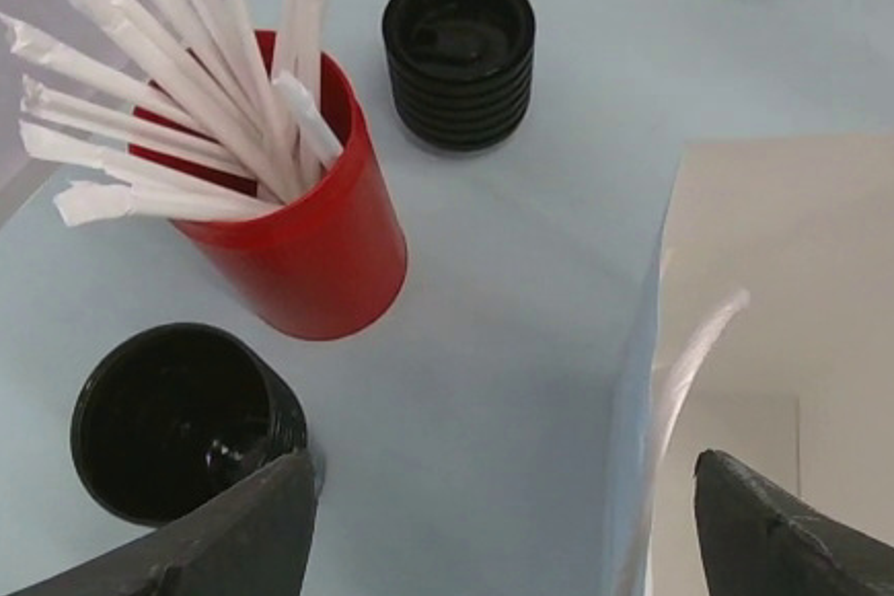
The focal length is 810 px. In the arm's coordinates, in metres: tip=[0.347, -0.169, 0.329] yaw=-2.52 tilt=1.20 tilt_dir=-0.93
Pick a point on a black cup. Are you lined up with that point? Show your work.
Black cup: at (455, 25)
Spot straight below the gripper: (532, 587)
Offset right in the image ≈ -0.042 m
Offset up in the image ≈ 0.328 m
Image right, in the arm's axes = (cos(yaw), sin(yaw)) = (cos(-2.52), sin(-2.52)) = (-0.813, -0.582)
Image up, in the arm's axes = (-sin(yaw), cos(yaw)) = (0.582, -0.813)
Move = offset right × image right + offset up × image up = -0.042 × (-0.813, -0.582) + 0.328 × (0.582, -0.813) = (0.225, -0.242) m
Target = tip + move = (0.347, -0.169) + (0.225, -0.242) = (0.572, -0.411) m
Length of the move = √(0.225² + (-0.242)²) = 0.330 m
Lined up (within 0.02 m)? 0.330 ≥ 0.02, so no
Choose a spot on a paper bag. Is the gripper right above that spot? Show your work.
Paper bag: at (880, 375)
Spot straight below the gripper: (532, 587)
Offset right in the image ≈ 0.211 m
Offset up in the image ≈ 0.122 m
Image right, in the arm's axes = (cos(yaw), sin(yaw)) = (cos(-2.52), sin(-2.52)) = (-0.813, -0.582)
Image up, in the arm's axes = (-sin(yaw), cos(yaw)) = (0.582, -0.813)
Move = offset right × image right + offset up × image up = 0.211 × (-0.813, -0.582) + 0.122 × (0.582, -0.813) = (-0.101, -0.222) m
Target = tip + move = (0.347, -0.169) + (-0.101, -0.222) = (0.246, -0.391) m
Length of the move = √((-0.101)² + (-0.222)²) = 0.244 m
Lined up (within 0.02 m)? 0.244 ≥ 0.02, so no
